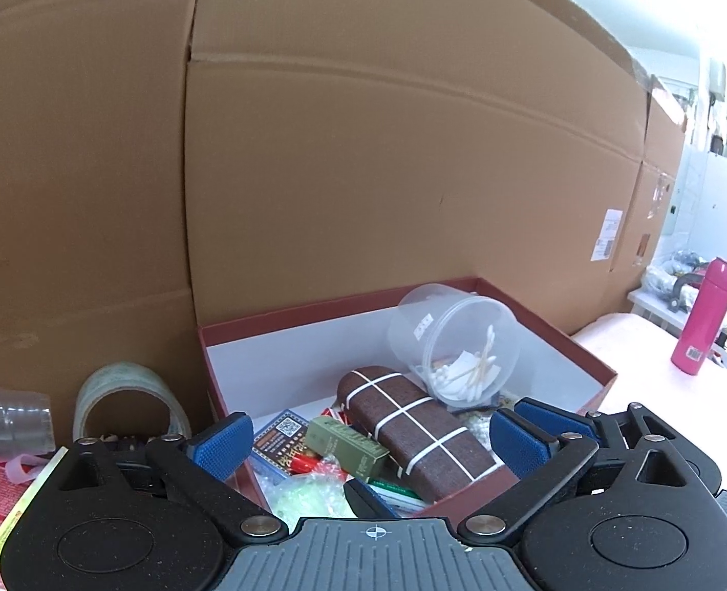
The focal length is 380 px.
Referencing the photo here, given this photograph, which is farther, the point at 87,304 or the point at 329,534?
the point at 87,304

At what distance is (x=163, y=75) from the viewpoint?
17.9cm

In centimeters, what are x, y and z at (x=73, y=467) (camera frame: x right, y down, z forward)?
(-7.5, 4.2, 7.0)

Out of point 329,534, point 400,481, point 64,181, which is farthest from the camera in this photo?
point 400,481

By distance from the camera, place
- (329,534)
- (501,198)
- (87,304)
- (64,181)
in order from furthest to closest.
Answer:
1. (501,198)
2. (87,304)
3. (64,181)
4. (329,534)

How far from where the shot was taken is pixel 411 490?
0.811ft

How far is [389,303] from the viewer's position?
344 mm

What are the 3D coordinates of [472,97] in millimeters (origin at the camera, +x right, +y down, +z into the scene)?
(93, -174, 293)

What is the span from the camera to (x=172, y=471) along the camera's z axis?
0.244 feet

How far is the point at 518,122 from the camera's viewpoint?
13.06 inches

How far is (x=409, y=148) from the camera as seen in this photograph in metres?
0.29

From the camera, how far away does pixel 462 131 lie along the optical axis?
30.4 cm

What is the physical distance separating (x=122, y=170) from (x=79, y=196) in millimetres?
33

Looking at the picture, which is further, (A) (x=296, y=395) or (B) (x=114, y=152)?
(A) (x=296, y=395)

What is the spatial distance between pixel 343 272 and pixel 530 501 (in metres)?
0.26

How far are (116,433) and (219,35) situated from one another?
30.2cm

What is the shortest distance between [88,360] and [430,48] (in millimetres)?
350

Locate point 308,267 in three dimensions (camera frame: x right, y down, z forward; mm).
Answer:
(-42, -22, 292)

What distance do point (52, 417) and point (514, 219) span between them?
1.561 ft

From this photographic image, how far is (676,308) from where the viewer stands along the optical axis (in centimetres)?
66.9

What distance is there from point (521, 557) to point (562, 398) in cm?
31.2

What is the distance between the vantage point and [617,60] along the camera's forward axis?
14.88 inches

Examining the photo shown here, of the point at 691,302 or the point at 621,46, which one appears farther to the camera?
the point at 691,302
